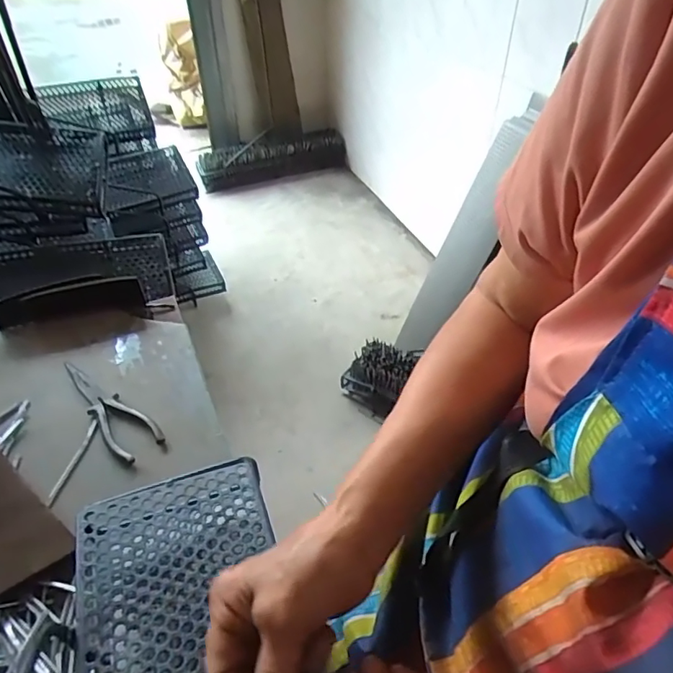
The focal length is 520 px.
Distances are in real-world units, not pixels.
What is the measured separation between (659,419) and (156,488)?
0.38 m

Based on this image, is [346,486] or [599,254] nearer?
[599,254]

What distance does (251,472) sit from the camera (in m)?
0.45

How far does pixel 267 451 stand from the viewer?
3.895ft

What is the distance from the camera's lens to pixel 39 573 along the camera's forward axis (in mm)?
452

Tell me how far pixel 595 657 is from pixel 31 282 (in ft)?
3.27

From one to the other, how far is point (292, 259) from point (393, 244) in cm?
33.5

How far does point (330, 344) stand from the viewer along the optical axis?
4.679 feet

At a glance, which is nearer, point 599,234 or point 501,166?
point 599,234

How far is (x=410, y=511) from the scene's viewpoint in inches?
13.40

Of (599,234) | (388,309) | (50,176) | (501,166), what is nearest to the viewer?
(599,234)

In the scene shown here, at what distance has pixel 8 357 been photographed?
26.16 inches

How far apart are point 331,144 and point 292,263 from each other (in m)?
0.81

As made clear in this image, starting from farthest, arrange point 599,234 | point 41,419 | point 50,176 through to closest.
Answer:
point 50,176, point 41,419, point 599,234

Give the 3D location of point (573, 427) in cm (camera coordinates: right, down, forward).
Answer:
(11.7, 4.5, 25.9)

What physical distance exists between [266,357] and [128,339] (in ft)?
2.22

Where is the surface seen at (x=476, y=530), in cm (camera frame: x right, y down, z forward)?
(9.7, 13.5, 36.3)

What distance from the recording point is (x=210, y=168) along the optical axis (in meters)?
2.05

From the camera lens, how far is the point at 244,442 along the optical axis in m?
1.21

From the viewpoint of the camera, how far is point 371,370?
3.961 ft

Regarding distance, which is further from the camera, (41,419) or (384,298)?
(384,298)

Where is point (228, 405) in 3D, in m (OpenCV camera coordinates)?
(-0.260, 0.166, 1.264)

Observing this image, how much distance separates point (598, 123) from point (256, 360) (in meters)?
1.16
